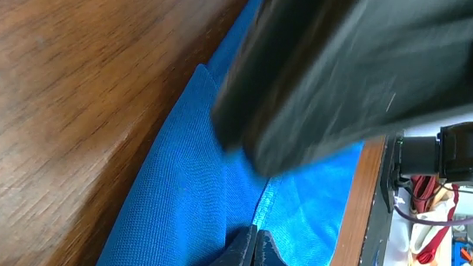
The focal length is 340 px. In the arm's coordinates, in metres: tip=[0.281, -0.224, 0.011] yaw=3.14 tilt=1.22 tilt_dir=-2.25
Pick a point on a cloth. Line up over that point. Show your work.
Cloth: pixel (194, 195)
Going straight down, the gripper lands at: (237, 234)
Error right in the image ~ -0.041 m
Error up in the image ~ 0.020 m
Image right, in the arm's axes = (cos(yaw), sin(yaw)) = (cos(3.14), sin(3.14)) = (-1.000, 0.002)
Image up, in the arm's axes = (-sin(yaw), cos(yaw)) = (-0.002, -1.000)
Move = error right * image right + error up * image up = -0.041 * (-1.000, 0.002) + 0.020 * (-0.002, -1.000) = (0.041, -0.020) m
New position = tip + move = (0.281, -0.224) + (0.041, -0.020) = (0.322, -0.244) m
Distance to move = sqrt(0.041**2 + (-0.020)**2) = 0.046 m
Lined up before moving (within 0.02 m)? 0.046 >= 0.02, so no
